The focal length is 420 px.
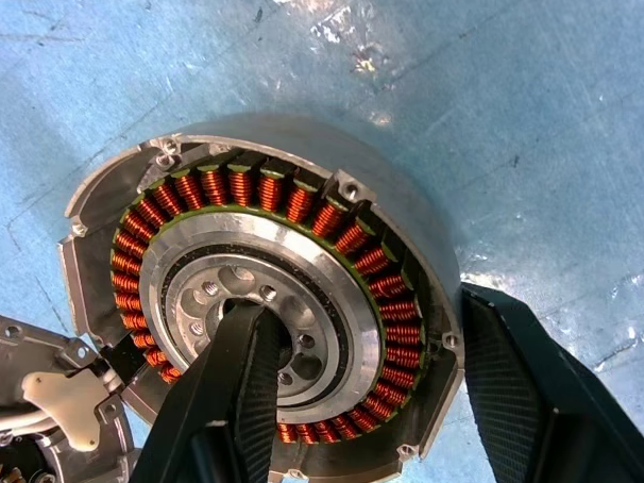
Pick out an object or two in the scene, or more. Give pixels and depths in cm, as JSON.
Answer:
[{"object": "motor housing", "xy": [302, 306], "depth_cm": 9.7}]

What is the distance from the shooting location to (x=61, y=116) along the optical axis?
125 millimetres

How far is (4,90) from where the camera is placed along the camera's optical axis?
0.415 feet

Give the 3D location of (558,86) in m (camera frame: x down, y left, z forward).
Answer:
(-0.034, -0.052, 0.091)

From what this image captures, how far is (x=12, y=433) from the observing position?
0.336ft

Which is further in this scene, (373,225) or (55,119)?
(55,119)

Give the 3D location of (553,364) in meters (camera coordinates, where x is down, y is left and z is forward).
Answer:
(0.020, -0.038, 0.067)

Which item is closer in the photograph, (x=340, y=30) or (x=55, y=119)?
(x=340, y=30)

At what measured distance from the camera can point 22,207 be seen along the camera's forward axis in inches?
5.81

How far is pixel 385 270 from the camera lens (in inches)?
3.51

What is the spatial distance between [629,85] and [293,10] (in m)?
0.076

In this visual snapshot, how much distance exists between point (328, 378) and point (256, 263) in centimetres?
3.5

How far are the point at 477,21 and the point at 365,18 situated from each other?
25 millimetres

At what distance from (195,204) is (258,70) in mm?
38

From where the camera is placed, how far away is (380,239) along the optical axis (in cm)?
8.5

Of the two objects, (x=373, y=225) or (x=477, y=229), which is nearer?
(x=373, y=225)

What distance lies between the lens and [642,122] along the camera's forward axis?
3.53 inches

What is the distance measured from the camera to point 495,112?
0.097m
